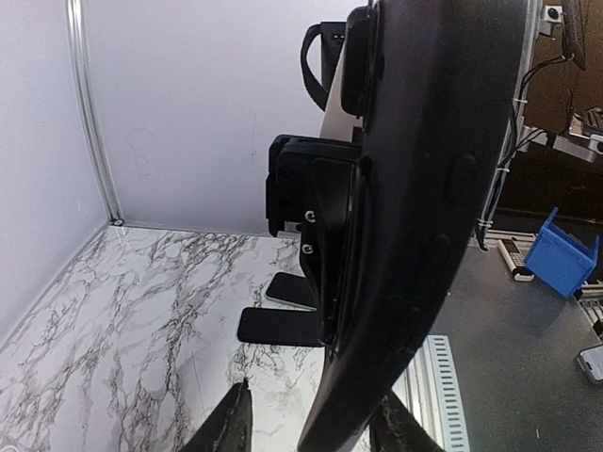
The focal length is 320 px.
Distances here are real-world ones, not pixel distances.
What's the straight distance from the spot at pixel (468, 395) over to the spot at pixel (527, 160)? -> 2497 millimeters
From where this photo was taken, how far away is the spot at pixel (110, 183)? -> 785 millimeters
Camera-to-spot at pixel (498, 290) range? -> 585 millimeters
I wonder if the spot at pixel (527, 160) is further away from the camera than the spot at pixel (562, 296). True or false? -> True
